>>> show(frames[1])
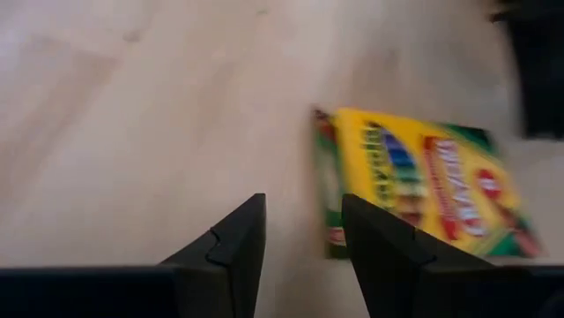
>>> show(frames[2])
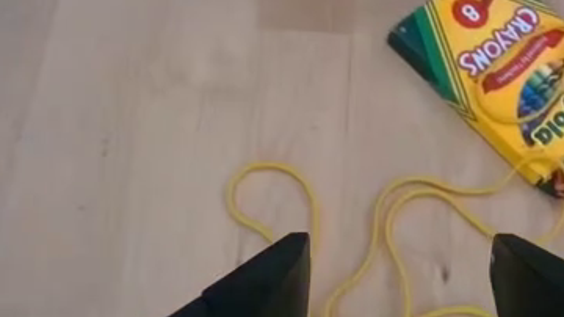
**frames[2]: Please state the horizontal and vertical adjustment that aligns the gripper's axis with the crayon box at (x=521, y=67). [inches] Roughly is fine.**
3 right / 1 up

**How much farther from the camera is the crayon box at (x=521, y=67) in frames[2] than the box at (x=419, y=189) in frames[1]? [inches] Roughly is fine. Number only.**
4

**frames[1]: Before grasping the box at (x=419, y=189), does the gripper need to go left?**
No

